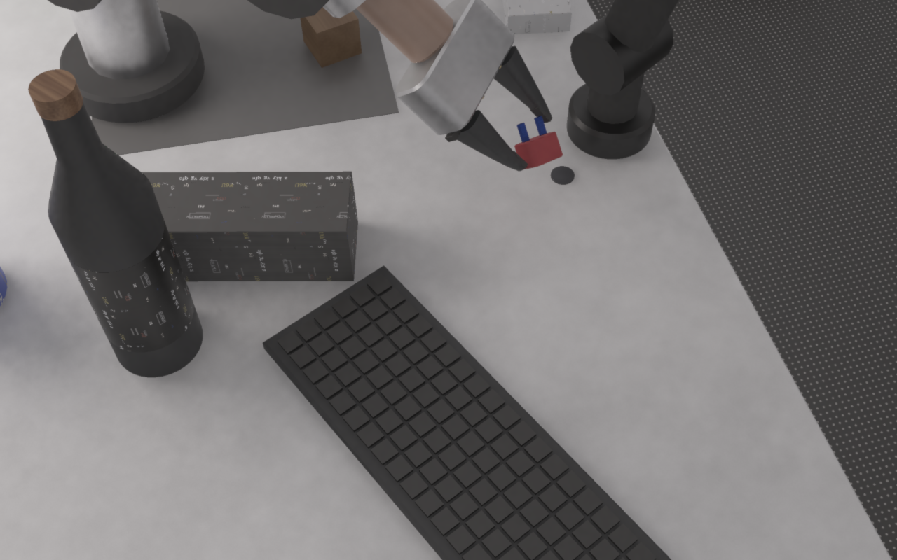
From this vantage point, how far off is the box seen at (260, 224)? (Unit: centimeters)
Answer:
91
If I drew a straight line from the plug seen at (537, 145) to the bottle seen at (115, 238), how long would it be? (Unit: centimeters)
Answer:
37
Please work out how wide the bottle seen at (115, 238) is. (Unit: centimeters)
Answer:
7
